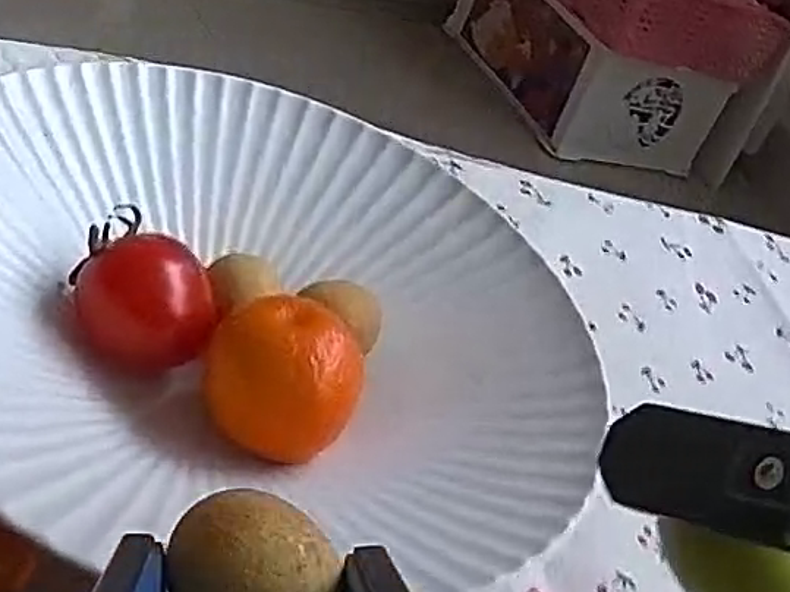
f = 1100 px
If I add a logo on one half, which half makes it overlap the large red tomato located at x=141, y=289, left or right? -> left
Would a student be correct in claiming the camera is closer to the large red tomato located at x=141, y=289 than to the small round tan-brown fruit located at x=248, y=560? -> no
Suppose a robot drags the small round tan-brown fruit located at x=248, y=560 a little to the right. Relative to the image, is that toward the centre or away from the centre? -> toward the centre
